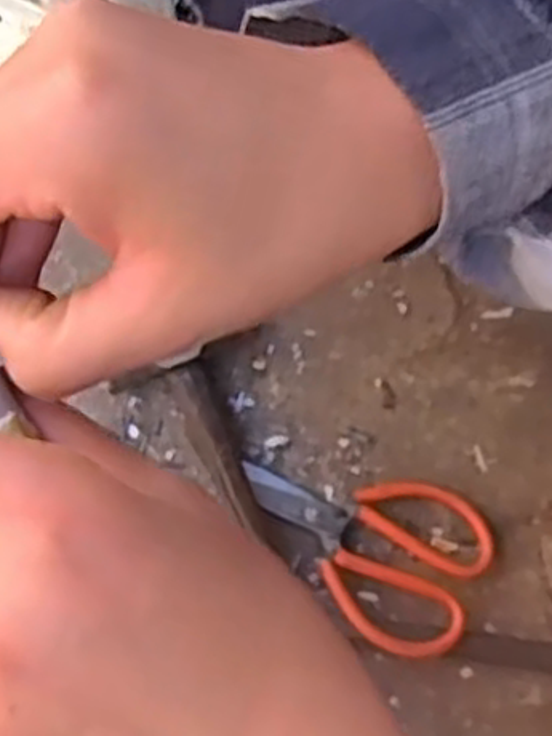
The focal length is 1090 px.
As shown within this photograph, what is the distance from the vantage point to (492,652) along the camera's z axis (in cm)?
75.8

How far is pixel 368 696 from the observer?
0.772ft

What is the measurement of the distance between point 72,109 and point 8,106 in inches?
0.56

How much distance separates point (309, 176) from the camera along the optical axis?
0.231m

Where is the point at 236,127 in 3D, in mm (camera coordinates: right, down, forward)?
(-8, -48, 219)

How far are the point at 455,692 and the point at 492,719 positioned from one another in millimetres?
29

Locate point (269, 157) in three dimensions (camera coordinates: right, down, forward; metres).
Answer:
(-0.002, -0.043, 0.224)

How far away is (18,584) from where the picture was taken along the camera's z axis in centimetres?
20.0

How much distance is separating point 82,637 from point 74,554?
1.6 cm

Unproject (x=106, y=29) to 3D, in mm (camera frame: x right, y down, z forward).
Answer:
(-34, -67, 213)

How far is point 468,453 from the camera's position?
78.6 centimetres

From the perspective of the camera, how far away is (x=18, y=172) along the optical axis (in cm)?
20.9

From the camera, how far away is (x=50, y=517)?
204mm

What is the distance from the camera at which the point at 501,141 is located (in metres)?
0.249

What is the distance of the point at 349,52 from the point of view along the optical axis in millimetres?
249

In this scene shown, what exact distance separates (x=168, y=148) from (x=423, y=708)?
627 millimetres
